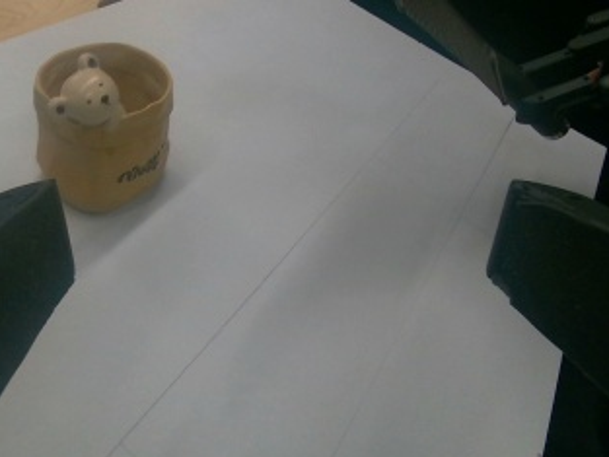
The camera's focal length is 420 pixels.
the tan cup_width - 7.3cm
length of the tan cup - 10.4cm
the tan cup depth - 24.4cm
